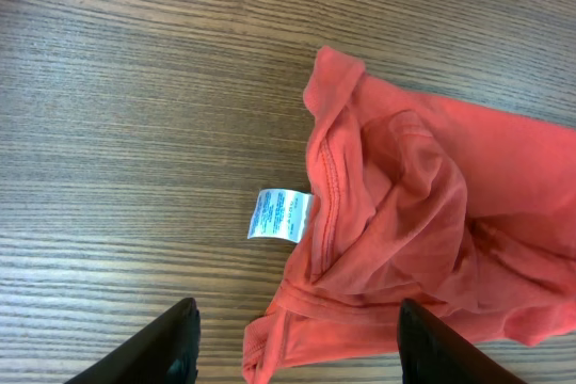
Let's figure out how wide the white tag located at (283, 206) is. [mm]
33 millimetres
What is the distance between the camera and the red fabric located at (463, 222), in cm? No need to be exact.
23 centimetres
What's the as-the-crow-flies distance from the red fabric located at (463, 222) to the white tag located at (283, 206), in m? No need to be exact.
0.12 metres
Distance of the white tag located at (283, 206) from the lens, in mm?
219 millimetres
